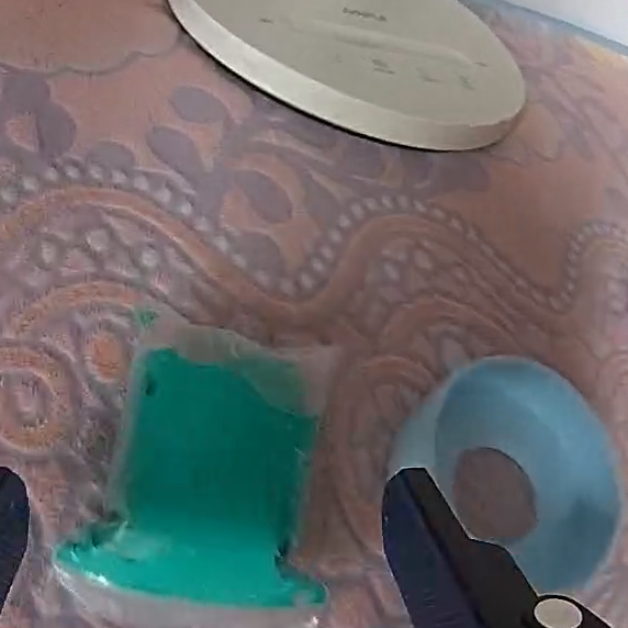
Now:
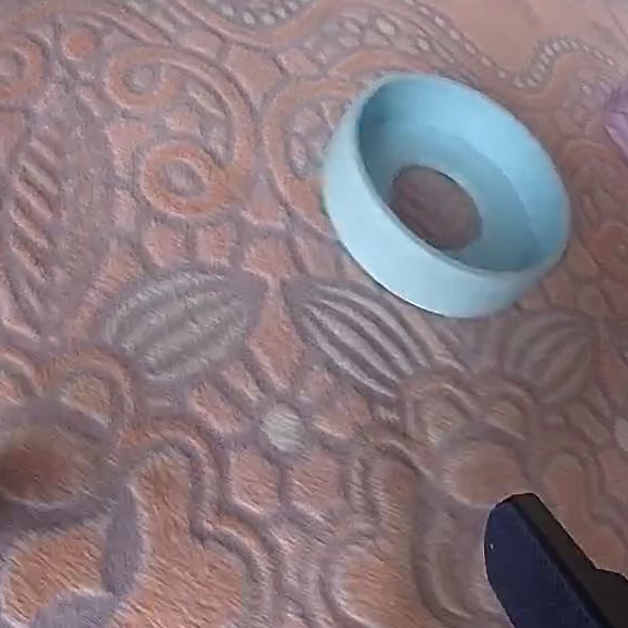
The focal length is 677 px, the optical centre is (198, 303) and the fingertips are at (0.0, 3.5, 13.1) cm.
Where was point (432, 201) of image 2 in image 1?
[489, 487]
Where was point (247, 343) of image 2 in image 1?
out of view
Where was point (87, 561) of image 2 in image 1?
out of view
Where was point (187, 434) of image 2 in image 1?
out of view
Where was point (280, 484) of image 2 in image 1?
out of view
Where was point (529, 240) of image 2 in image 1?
[582, 509]
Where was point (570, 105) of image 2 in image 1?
[600, 316]
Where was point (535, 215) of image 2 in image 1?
[588, 491]
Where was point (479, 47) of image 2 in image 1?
[513, 263]
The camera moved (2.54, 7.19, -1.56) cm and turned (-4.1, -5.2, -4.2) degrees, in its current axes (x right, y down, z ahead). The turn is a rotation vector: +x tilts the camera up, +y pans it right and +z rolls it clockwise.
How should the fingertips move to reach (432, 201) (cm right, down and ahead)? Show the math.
Same point in image 1: (489, 487)
Lens distortion: too large to triangulate
Depth ≈ 17.5 cm
Right of the camera ≈ 6.4 cm
Down from the camera ≈ -2.8 cm
Offset = (right, down, depth) - fingertips = (6.4, -2.8, 17.5) - (0.0, 3.5, 13.1) = (6.4, -6.3, 4.4) cm
Between the fingers? no
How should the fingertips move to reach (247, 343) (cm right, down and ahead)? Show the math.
Same point in image 1: out of view, so can't triangulate
Depth ≈ 14.4 cm
Right of the camera = (x - centre x) * depth / focal length = (247 - 198) * 14.4 / 677 = 1.0 cm
Down from the camera = (y - centre y) * depth / focal length = (343 - 303) * 14.4 / 677 = 0.9 cm
Offset = (right, down, depth) - fingertips = (1.0, 0.9, 14.4) - (0.0, 3.5, 13.1) = (1.0, -2.6, 1.3) cm
Between the fingers? no
